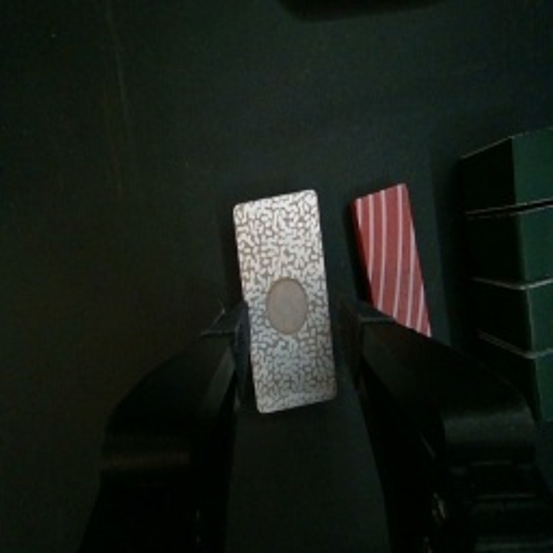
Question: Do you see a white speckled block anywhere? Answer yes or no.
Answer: yes

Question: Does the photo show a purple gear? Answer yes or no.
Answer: no

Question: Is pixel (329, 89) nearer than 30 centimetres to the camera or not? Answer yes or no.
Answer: yes

